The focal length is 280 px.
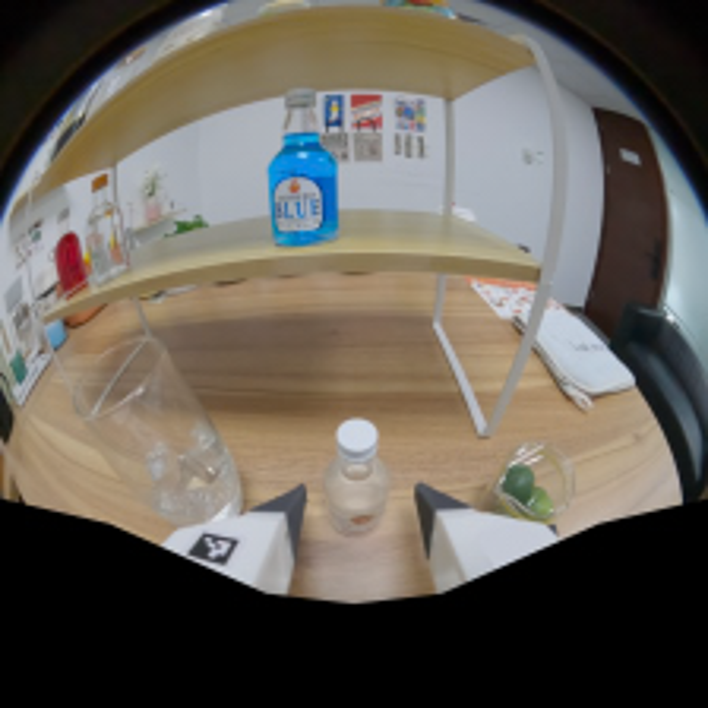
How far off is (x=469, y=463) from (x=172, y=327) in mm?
481

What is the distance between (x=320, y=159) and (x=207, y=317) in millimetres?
387

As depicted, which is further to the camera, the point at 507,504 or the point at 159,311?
the point at 159,311

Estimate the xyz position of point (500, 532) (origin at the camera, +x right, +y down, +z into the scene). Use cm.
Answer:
(5.0, 6.0, 6.9)

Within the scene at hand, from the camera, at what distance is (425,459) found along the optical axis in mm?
210

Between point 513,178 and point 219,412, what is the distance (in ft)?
7.584

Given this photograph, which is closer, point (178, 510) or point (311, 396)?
point (178, 510)

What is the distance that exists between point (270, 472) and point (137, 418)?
139mm

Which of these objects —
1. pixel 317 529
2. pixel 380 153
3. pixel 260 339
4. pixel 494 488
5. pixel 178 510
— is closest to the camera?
pixel 178 510

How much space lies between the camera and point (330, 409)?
259mm

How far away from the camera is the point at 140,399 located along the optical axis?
84 mm

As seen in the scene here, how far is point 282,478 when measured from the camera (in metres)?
0.198

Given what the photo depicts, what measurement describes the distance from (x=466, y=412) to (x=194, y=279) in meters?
0.252

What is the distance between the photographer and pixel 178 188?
4.151ft

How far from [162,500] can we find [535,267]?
0.808ft

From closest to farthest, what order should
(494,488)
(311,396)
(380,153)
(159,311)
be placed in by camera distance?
(494,488), (311,396), (159,311), (380,153)

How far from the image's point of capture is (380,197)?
1.663 meters

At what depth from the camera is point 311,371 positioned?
30.5 cm

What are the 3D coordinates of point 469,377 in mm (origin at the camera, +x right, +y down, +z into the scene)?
(130, 25, 292)

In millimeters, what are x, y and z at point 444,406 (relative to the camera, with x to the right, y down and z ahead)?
(88, 49, 259)

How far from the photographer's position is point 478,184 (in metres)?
1.564

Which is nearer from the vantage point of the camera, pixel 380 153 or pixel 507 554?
pixel 507 554

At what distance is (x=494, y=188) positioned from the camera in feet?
5.129
